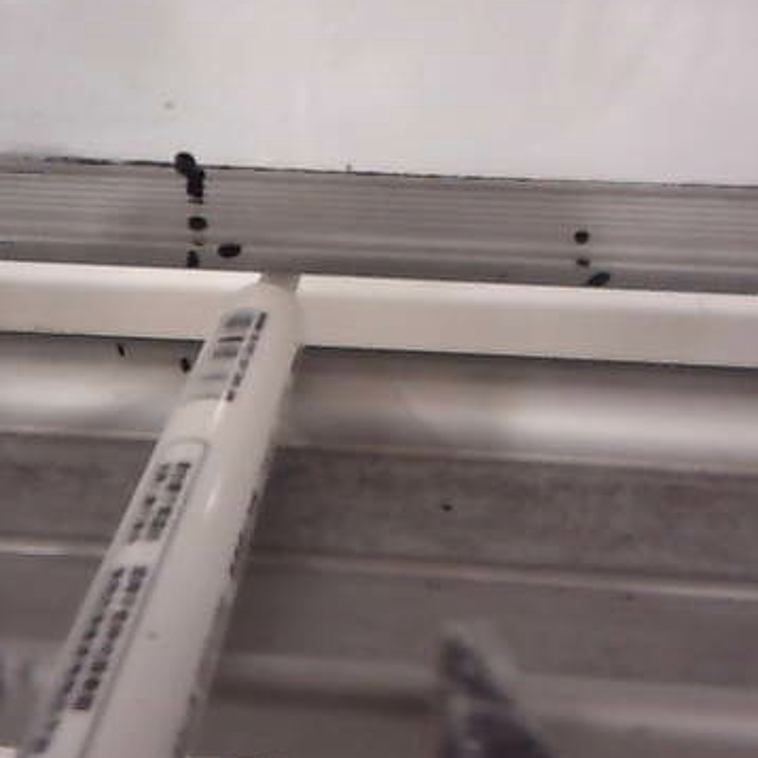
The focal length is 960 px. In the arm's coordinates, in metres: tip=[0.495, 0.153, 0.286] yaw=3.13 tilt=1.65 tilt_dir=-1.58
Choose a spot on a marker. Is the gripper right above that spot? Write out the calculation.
Marker: at (176, 551)
Going straight down, the gripper lands at: (210, 646)
Offset right in the image ≈ -0.004 m
Offset up in the image ≈ 0.009 m
Image right, in the arm's axes = (cos(yaw), sin(yaw)) = (cos(3.13), sin(3.13)) = (-1.000, 0.012)
Image up, in the arm's axes = (-sin(yaw), cos(yaw)) = (-0.012, -1.000)
Move = offset right · image right + offset up · image up = -0.004 · (-1.000, 0.012) + 0.009 · (-0.012, -1.000) = (0.004, -0.009) m
Goal = tip + move = (0.495, 0.153) + (0.004, -0.009) = (0.499, 0.144) m
Distance to move = √(0.004² + (-0.009)²) = 0.010 m
Lined up (within 0.02 m)? 0.010 < 0.02, so yes
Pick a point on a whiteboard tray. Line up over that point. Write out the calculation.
Whiteboard tray: at (627, 488)
Going straight down, the gripper lands at: (210, 646)
Offset right in the image ≈ 0.056 m
Offset up in the image ≈ 0.048 m
Image right, in the arm's axes = (cos(yaw), sin(yaw)) = (cos(3.13), sin(3.13)) = (-1.000, 0.012)
Image up, in the arm's axes = (-sin(yaw), cos(yaw)) = (-0.012, -1.000)
Move = offset right · image right + offset up · image up = 0.056 · (-1.000, 0.012) + 0.048 · (-0.012, -1.000) = (-0.057, -0.047) m
Goal = tip + move = (0.495, 0.153) + (-0.057, -0.047) = (0.438, 0.106) m
Distance to move = √((-0.057)² + (-0.047)²) = 0.074 m
Lined up already (within 0.02 m)? 0.074 ≥ 0.02, so no
